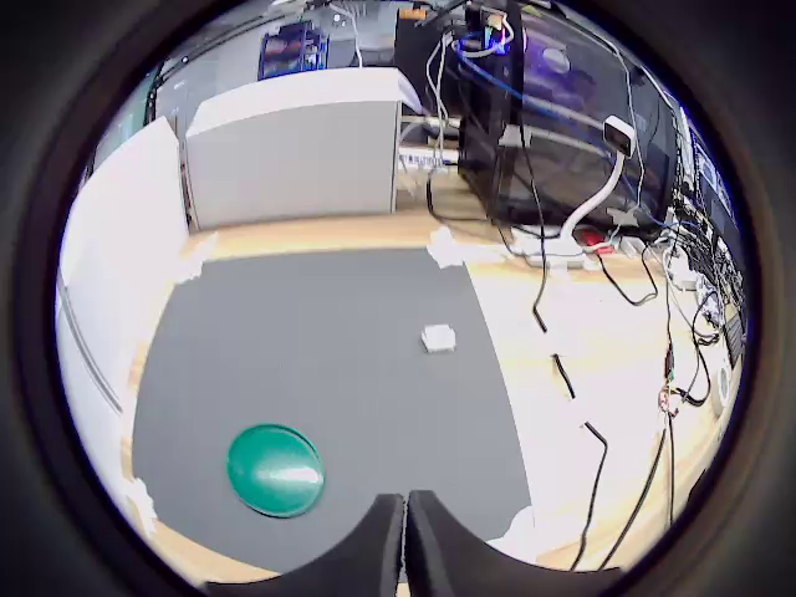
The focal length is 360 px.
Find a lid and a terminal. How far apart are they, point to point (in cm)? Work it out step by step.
Lid: at (275, 468), depth ≈ 22.8 cm
Terminal: at (438, 336), depth ≈ 33.0 cm
Offset in the image plane ≈ 16.5 cm
Depth offset = 33.0 − 22.8 = 10.2 cm
Straight-line distance = √(offset in the image plane² + depth offset²) = √(16.5² + 10.2²) = 19.4 cm
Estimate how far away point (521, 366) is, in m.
0.318
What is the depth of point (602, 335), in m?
0.349
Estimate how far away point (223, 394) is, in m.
0.274
